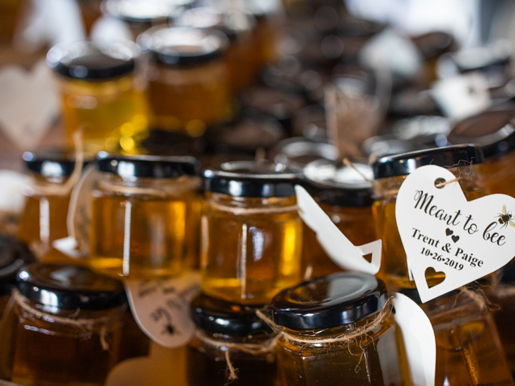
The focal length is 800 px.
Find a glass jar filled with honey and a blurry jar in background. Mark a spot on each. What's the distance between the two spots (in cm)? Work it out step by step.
Glass jar filled with honey: pixel (340, 349), depth ~ 29.2 cm
Blurry jar in background: pixel (391, 185), depth ~ 30.4 cm
Difference across the image ~ 6.4 cm
Depth difference = 30.4 - 29.2 = 1.2 cm
Distance = sqrt(difference across the image**2 + depth difference**2) = sqrt(6.4**2 + 1.2**2) = 6.5 cm
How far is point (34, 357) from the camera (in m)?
0.319
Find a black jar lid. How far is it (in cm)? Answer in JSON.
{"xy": [329, 302], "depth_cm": 29.0}
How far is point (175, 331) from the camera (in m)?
0.331
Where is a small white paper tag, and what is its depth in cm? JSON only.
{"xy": [455, 230], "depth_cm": 28.8}
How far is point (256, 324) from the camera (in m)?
0.311
